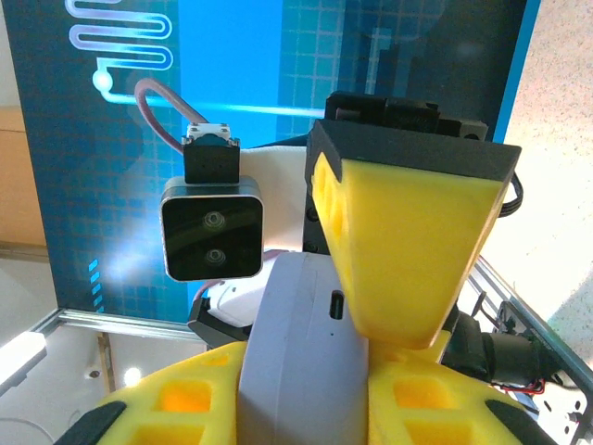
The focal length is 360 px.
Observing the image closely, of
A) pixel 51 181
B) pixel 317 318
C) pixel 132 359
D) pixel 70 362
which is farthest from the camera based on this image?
pixel 132 359

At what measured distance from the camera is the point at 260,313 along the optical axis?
0.082 m

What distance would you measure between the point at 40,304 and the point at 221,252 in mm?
2388

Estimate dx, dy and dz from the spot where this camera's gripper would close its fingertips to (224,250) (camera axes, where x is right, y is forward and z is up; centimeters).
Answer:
(-3.3, 6.2, 2.4)

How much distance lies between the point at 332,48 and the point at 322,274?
2.155ft

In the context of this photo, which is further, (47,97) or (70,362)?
(70,362)

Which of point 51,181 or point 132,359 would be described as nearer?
point 51,181

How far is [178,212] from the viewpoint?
14.4cm

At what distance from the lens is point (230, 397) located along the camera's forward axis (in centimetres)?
6.9

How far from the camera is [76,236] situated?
2.705 ft

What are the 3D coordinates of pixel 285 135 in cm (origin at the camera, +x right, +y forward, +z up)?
(-2.3, 71.1, 17.7)

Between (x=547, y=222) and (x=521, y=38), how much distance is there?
0.338m

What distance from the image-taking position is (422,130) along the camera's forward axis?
129 millimetres

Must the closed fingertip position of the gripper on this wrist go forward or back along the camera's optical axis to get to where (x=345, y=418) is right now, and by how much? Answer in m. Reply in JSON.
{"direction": "back", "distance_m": 0.024}

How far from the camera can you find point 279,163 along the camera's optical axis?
6.28 inches

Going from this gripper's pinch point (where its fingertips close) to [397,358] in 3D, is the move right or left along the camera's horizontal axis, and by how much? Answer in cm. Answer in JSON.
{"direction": "right", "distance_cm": 2.0}

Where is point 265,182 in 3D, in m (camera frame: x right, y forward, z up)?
(-0.014, 0.160, 0.019)

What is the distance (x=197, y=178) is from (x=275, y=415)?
106 mm

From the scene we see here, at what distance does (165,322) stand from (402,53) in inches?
30.62

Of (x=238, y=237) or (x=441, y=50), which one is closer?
(x=238, y=237)

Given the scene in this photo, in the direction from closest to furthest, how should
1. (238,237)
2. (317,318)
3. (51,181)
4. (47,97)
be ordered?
(317,318) < (238,237) < (47,97) < (51,181)

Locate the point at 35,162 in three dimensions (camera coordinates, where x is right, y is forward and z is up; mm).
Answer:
(-564, 772, 137)

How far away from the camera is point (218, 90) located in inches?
27.29

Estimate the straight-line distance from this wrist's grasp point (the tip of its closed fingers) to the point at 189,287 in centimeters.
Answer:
79.8

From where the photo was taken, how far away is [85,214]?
2.638ft

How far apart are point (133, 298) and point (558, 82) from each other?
916 millimetres

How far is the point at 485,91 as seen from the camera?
658 mm
